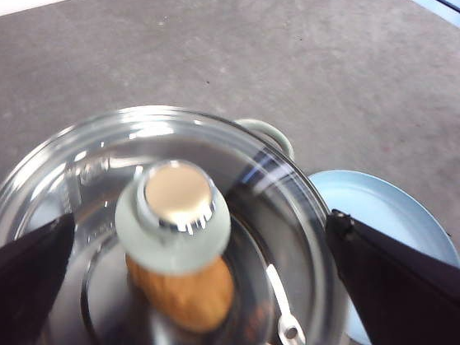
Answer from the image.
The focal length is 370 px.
Please determine whether the lid seen at (156, 222) exceeds 6 centimetres in straight-line distance from the gripper's fingertips.
Yes

Straight-line check: does the potato seen at (184, 296) lie more than 6.8 centimetres from the fingertips?
Yes

The knob seen at (172, 216) moves left: farther from gripper?
Yes

Looking at the picture, is the potato seen at (184, 296) down or up from the knob seen at (172, 216)? Just say which.
Down

If the gripper were moved 3.8 centimetres forward, would its fingertips pass beyond the knob seen at (172, 216)?
No

